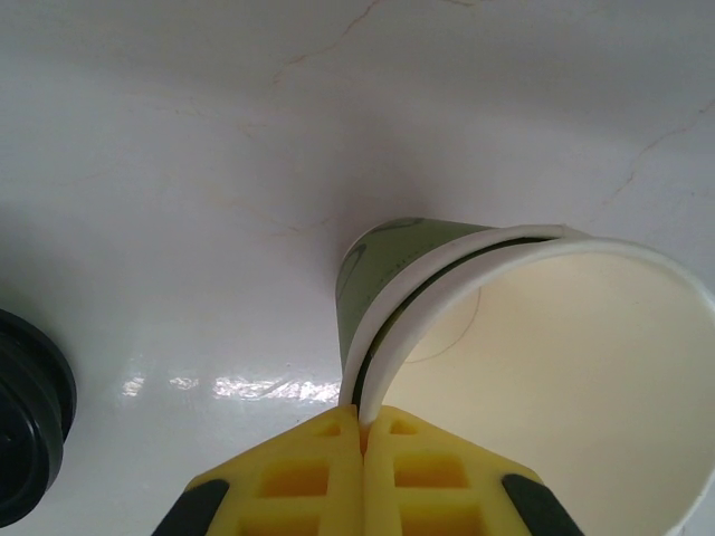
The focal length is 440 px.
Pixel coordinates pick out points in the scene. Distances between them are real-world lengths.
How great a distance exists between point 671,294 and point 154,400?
8.26 inches

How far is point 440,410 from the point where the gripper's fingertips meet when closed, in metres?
0.068

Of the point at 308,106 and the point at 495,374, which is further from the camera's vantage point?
the point at 308,106

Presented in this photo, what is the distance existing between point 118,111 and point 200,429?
15.1 centimetres

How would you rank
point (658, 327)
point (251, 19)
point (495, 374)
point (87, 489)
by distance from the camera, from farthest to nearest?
point (87, 489) → point (251, 19) → point (495, 374) → point (658, 327)

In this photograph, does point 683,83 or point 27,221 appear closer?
point 27,221

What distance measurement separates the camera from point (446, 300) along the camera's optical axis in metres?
0.082

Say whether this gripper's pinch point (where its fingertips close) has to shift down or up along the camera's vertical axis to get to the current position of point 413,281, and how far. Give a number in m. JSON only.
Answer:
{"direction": "up", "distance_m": 0.032}

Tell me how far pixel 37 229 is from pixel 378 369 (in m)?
0.174

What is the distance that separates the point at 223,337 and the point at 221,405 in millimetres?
36

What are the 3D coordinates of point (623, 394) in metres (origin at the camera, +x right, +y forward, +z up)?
(0.073, 0.119, -0.035)

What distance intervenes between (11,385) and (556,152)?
251mm

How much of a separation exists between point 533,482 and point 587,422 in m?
0.078

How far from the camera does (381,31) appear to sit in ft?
0.631

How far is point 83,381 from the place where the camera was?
20.0 centimetres

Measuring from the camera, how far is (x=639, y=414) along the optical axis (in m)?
0.115

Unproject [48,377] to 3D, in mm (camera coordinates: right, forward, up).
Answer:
(-119, 167, -43)

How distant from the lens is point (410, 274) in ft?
0.323

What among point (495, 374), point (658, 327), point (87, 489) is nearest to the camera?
point (658, 327)

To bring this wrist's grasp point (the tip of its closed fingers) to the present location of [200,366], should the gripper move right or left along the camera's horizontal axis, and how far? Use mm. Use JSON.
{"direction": "left", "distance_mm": 77}

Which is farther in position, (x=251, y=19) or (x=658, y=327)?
(x=251, y=19)

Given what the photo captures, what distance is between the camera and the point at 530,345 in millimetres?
149

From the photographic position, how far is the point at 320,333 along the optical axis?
21.9cm

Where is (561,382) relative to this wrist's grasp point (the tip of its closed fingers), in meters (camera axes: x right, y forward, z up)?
(0.062, 0.043, -0.001)

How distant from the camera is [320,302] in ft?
0.705

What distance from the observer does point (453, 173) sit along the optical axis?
21.4 cm

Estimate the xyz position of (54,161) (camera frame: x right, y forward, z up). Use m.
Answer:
(-0.125, 0.178, 0.043)
